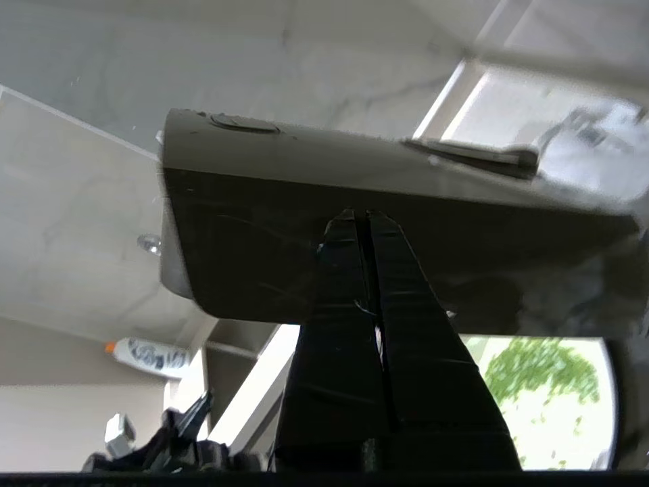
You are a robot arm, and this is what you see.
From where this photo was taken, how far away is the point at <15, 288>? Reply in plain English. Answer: That's 1.37 meters.
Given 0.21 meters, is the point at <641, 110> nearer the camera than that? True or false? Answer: False.
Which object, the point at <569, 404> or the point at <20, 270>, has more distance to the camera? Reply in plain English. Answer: That's the point at <20, 270>.
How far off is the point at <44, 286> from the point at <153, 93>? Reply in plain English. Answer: My estimate is 1.06 meters.
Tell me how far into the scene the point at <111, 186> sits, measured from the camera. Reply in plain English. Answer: Roughly 1.35 meters from the viewpoint.
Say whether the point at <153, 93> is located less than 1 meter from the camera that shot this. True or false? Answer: True.
